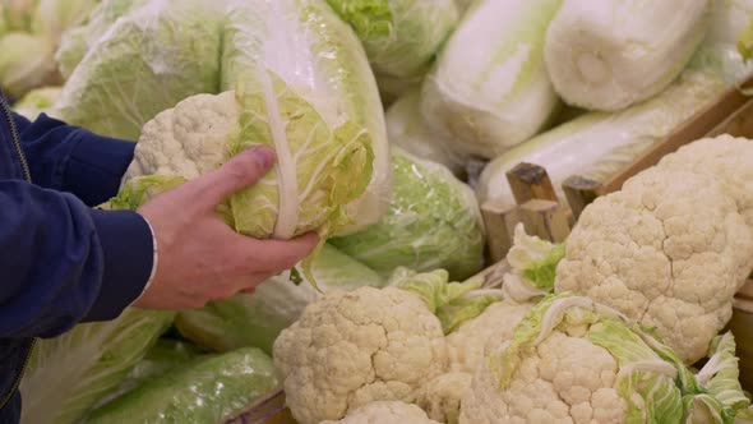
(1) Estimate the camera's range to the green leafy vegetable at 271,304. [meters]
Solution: Estimated at 1.264m.
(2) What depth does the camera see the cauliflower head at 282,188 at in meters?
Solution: Looks like 0.928m.
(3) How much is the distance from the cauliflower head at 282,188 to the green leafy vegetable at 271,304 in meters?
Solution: Just about 0.359m.
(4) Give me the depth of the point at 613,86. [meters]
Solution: Roughly 1.354m from the viewpoint.
